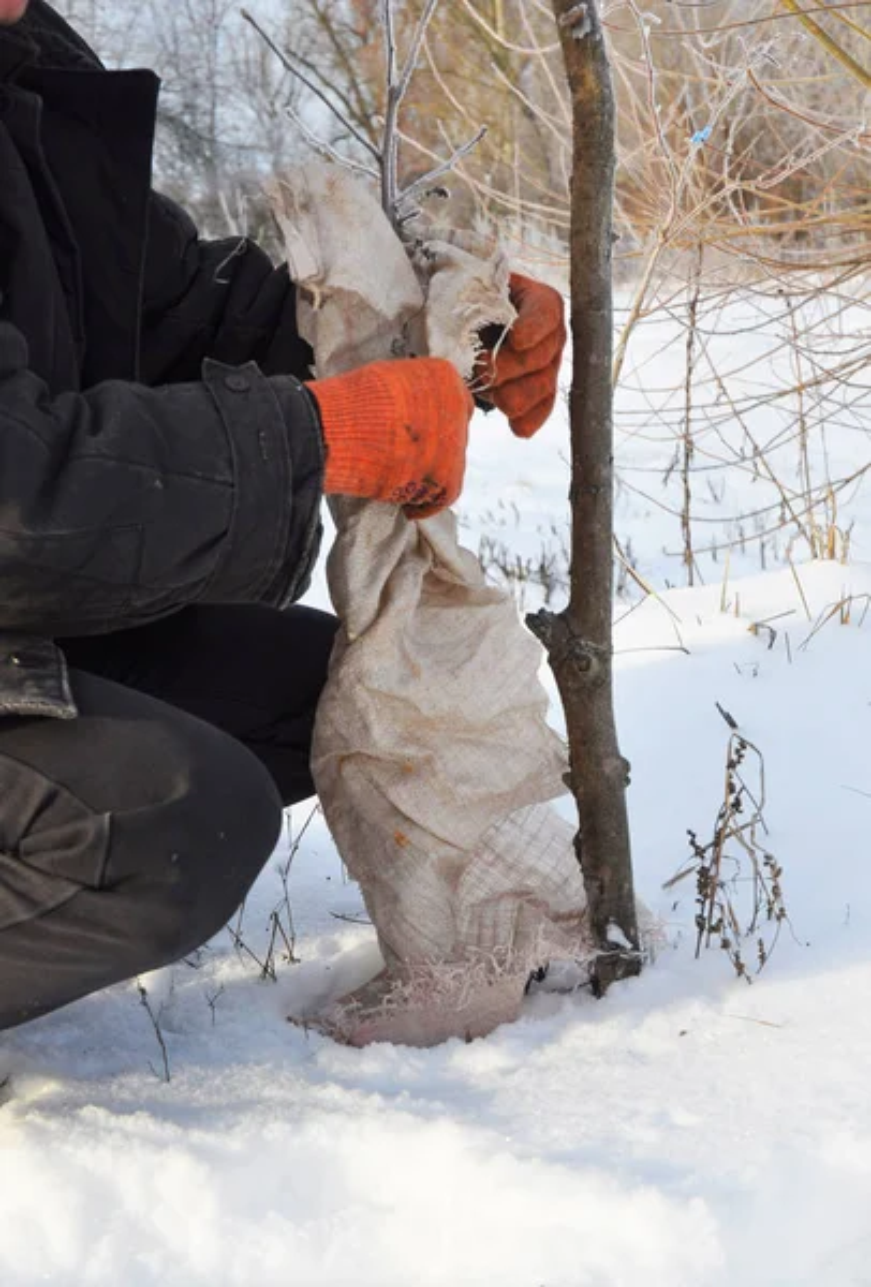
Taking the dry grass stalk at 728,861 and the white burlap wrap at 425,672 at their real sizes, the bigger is the white burlap wrap.
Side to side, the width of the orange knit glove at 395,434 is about 0.12 meters.
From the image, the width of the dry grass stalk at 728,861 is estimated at 0.09 meters.
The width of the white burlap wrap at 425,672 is 0.17 meters.
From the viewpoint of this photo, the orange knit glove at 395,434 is 1.50 meters away.
